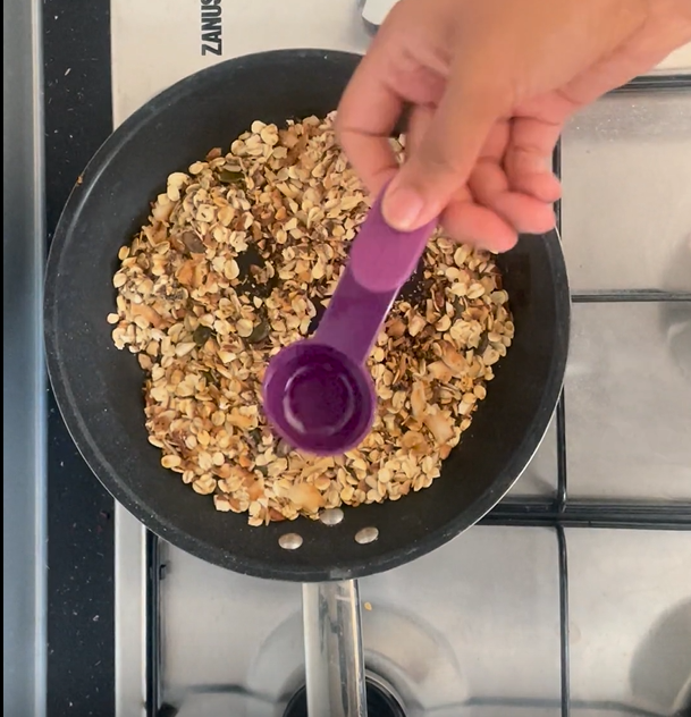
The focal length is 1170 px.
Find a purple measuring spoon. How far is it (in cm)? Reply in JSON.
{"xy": [343, 346], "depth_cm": 50.0}
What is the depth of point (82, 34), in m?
0.58
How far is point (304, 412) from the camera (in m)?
0.52
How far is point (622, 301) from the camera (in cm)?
55.5
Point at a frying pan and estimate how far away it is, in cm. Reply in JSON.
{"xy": [117, 372], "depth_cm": 56.9}
